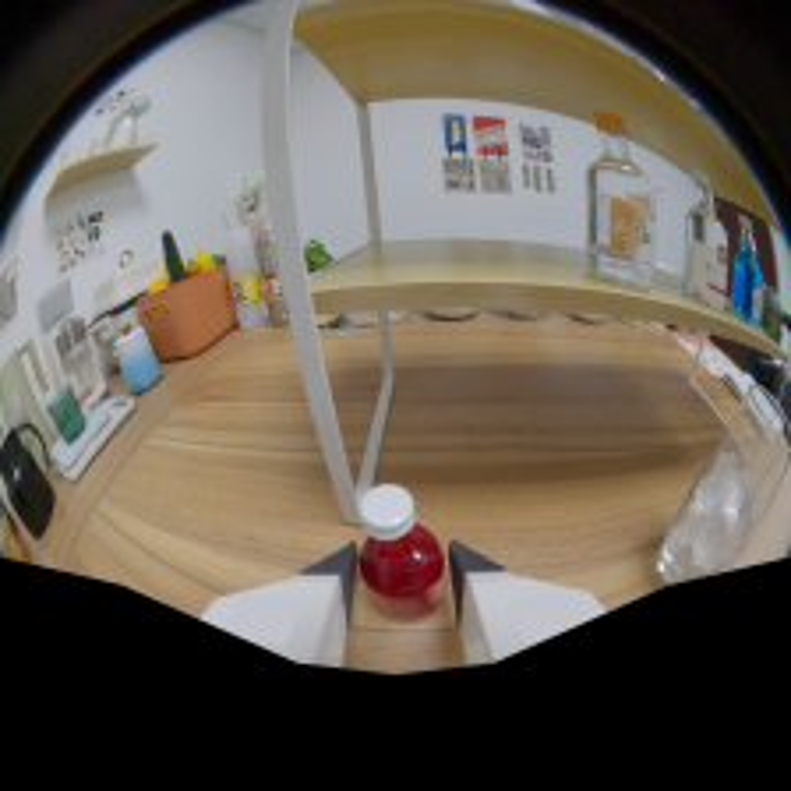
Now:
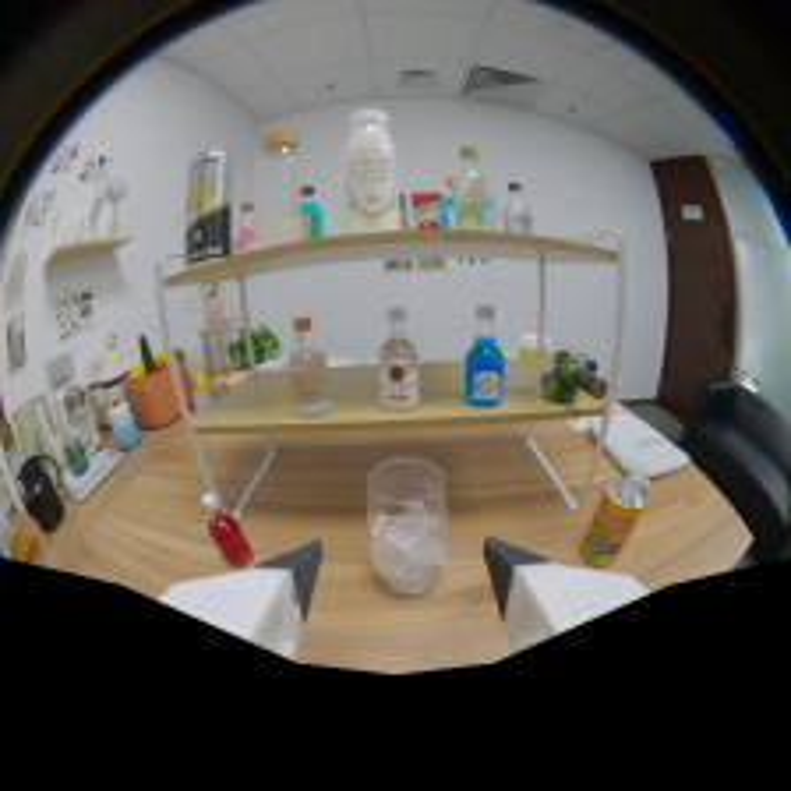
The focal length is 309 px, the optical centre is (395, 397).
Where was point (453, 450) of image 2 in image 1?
[634, 381]
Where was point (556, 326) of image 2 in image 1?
hidden
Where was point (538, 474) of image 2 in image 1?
[716, 419]
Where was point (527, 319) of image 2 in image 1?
hidden
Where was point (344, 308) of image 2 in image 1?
[399, 228]
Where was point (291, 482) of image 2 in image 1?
[444, 424]
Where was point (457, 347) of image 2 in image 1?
hidden
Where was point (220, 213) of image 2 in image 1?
out of view
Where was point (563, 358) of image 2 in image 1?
out of view
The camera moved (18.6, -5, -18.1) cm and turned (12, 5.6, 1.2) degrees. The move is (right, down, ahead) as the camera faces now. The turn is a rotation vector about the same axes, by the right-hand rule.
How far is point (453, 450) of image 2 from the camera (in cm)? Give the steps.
Same point in image 1: (634, 381)
Lens distortion: too large to triangulate
Estimated depth: about 52.9 cm
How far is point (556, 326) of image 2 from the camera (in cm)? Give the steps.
Same point in image 1: hidden, so can't triangulate
Estimated depth: about 205.7 cm
